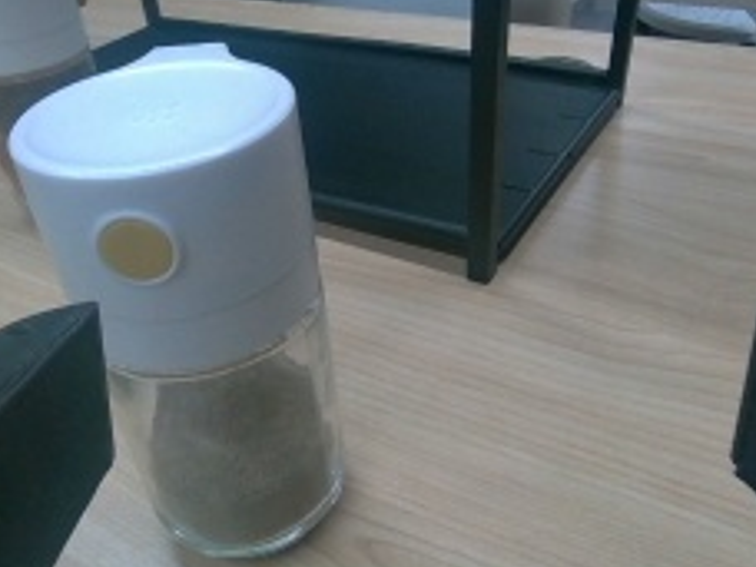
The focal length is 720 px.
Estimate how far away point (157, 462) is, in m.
0.173
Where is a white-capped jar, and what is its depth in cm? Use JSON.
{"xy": [160, 147], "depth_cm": 12.7}
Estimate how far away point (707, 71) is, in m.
0.475
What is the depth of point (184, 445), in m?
0.166
